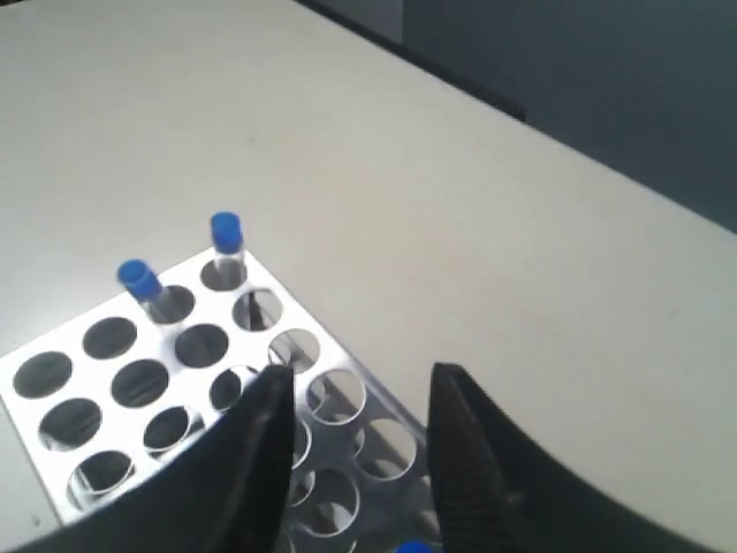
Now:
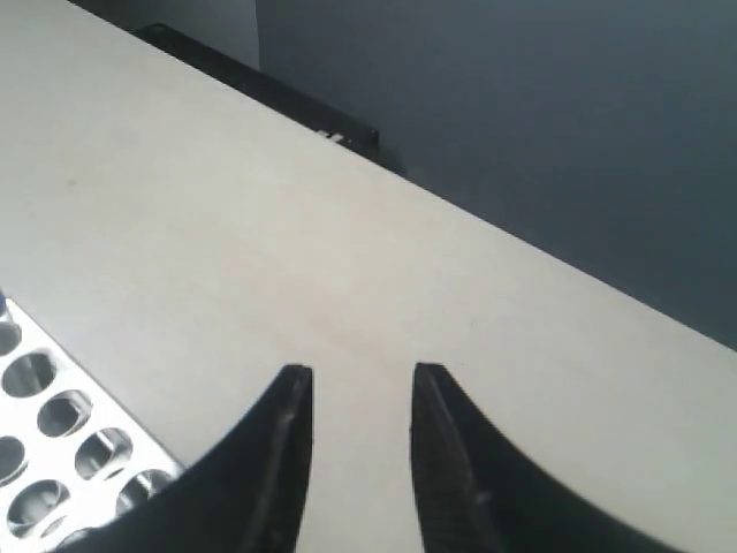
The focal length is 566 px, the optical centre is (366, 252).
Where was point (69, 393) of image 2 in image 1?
[294, 330]
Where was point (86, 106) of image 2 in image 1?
[261, 69]
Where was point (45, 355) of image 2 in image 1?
[268, 291]
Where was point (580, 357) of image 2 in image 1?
out of view
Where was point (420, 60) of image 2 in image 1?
[586, 33]
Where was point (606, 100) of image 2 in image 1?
out of view
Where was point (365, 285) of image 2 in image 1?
[544, 260]
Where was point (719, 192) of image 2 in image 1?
out of view
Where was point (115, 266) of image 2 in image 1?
[295, 221]
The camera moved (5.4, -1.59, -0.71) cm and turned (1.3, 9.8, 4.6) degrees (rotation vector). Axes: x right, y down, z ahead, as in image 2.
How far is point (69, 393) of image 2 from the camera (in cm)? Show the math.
Same point in image 1: (294, 330)
Lens distortion: small
Without the rotation = (294, 330) rotated by (-1.3, -9.8, -4.6) degrees = (199, 356)
Shift in x = 199 - 69 = 130 px
Pixels from centre = 199 - 366 = -167 px
Depth = (focal length × move right - pixels from centre × move ahead) / shift = (566 × 5.4 - (-167) × (-0.71)) / 130 = (3056.4 - 118.57) / 130 = 2937.83 / 130 = 22.6 cm
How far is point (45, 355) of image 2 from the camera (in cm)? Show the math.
Same point in image 1: (268, 291)
Lens distortion: small
Without the rotation = (268, 291) rotated by (-1.3, -9.8, -4.6) degrees = (168, 318)
Shift in x = 168 - 45 = 123 px
Pixels from centre = 168 - 366 = -198 px
Depth = (focal length × move right - pixels from centre × move ahead) / shift = (566 × 5.4 - (-198) × (-0.71)) / 123 = (3056.4 - 140.58) / 123 = 2915.82 / 123 = 23.7 cm
